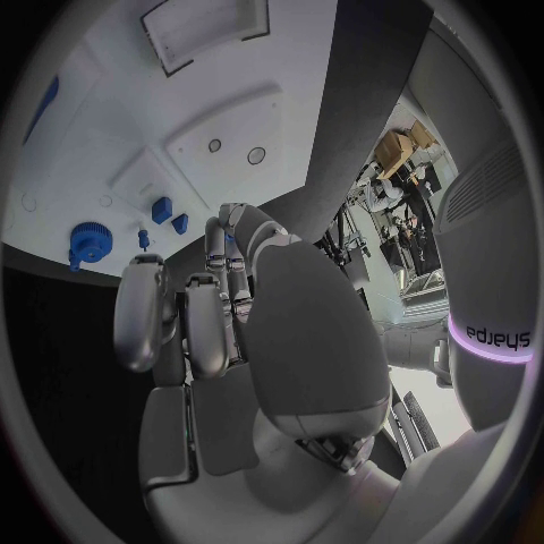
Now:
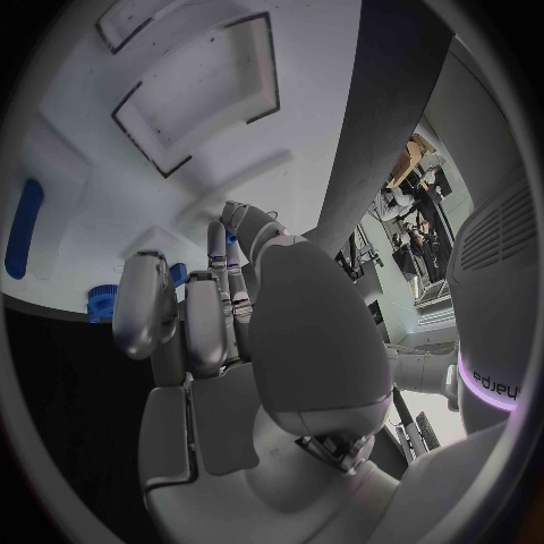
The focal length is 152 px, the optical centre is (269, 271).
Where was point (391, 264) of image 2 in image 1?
[378, 255]
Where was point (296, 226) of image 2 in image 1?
[284, 178]
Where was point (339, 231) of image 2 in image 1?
[327, 200]
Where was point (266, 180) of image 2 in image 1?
[256, 111]
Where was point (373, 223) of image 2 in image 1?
[361, 213]
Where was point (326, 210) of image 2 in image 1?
[314, 168]
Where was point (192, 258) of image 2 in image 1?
[178, 195]
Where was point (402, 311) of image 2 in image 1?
[388, 302]
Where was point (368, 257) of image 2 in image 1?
[356, 245]
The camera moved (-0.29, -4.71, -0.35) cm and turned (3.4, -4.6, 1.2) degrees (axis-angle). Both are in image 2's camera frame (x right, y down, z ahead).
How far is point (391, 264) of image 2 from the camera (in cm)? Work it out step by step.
Same point in image 1: (378, 255)
Lens distortion: too large to triangulate
Depth ≈ 274.6 cm
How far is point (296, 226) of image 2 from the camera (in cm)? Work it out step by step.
Same point in image 1: (284, 178)
Lens distortion: too large to triangulate
Depth ≈ 22.2 cm
